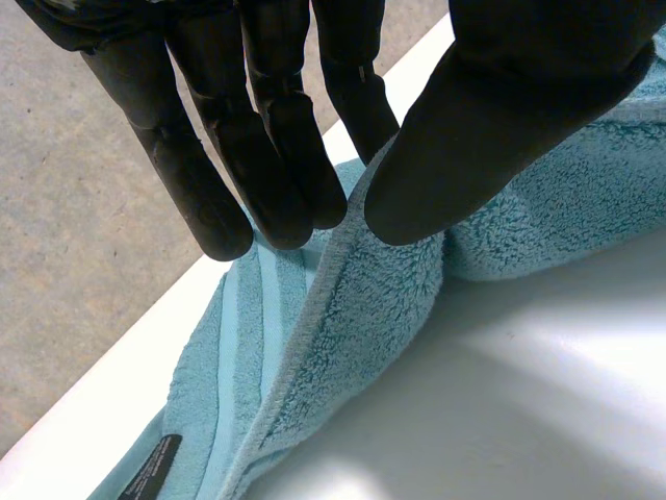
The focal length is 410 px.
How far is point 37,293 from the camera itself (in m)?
0.60

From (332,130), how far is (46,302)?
552 millimetres

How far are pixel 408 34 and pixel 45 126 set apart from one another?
69.1cm

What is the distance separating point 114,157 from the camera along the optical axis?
62.9 centimetres

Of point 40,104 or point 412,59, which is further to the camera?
point 412,59

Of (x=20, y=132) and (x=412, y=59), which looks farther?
(x=412, y=59)

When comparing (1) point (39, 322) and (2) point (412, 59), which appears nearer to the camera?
(1) point (39, 322)

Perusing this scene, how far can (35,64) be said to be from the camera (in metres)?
0.57

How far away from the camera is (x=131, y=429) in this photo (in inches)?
16.81

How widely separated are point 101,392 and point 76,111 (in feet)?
1.33

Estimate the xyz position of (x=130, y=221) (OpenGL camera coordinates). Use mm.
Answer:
(-325, 51, -649)

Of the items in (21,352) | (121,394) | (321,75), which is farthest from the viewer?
(321,75)

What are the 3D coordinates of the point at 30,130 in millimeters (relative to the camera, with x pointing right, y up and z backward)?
(-432, 175, -576)

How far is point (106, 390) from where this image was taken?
1.774ft

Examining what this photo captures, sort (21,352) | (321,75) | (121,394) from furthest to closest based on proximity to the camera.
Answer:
1. (321,75)
2. (21,352)
3. (121,394)

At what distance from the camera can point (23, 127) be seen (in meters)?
0.57

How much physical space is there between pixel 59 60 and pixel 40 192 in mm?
191

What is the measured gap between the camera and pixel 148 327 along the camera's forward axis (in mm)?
618

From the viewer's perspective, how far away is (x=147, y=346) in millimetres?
567

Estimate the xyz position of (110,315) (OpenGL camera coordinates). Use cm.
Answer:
(-35.9, -9.9, -65.2)

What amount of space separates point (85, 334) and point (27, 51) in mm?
417

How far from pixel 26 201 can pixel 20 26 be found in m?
0.24

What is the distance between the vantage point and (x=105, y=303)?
25.46 inches
